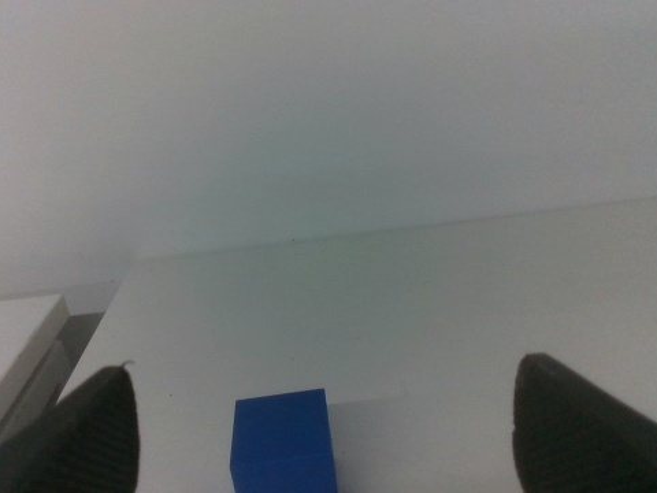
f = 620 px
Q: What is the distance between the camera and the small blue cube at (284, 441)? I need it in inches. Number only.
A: 12.2
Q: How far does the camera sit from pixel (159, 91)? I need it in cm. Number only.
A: 57.3
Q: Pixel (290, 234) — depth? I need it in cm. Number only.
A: 64.5
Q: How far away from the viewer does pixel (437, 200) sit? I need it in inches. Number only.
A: 24.9
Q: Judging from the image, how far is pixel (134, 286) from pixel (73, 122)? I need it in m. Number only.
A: 0.167
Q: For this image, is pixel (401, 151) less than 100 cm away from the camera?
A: yes
